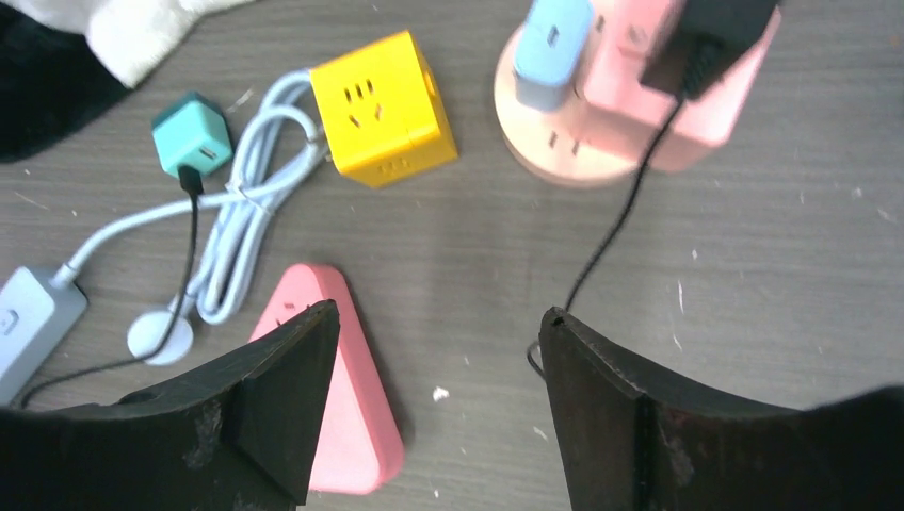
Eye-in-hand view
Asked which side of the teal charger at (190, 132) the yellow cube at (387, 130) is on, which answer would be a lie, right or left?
left
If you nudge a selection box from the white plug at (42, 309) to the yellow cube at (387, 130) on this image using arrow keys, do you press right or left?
right
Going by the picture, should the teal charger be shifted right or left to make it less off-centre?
right
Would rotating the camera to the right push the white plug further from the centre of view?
yes
